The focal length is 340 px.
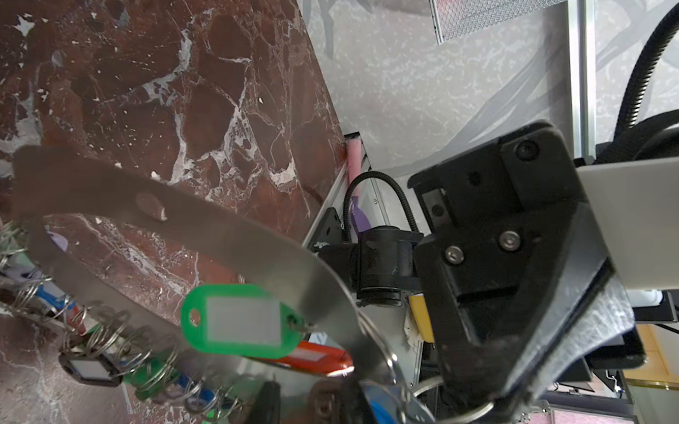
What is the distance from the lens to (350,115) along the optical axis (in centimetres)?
69.2

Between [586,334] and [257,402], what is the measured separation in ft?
0.32

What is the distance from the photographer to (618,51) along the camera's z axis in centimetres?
52.6

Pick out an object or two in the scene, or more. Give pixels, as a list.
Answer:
- flat grey oval metal keyring (193,239)

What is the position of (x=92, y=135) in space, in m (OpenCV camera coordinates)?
(-0.181, -0.052, 0.234)

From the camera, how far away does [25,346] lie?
18.9cm

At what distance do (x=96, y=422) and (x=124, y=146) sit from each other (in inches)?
7.26

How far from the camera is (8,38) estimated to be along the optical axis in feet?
0.63

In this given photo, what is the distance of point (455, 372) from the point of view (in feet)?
0.31

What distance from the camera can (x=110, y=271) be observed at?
23.7cm

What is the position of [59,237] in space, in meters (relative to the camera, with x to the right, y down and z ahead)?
(-0.183, 0.015, 0.208)

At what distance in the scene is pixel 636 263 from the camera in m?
0.14

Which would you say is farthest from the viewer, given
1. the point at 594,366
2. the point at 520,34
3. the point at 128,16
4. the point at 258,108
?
the point at 520,34

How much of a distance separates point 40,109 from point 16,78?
0.065 feet

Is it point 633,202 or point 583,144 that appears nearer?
point 633,202

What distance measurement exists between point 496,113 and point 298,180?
37.8 centimetres

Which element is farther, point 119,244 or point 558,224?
point 119,244

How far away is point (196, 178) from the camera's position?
31.6cm
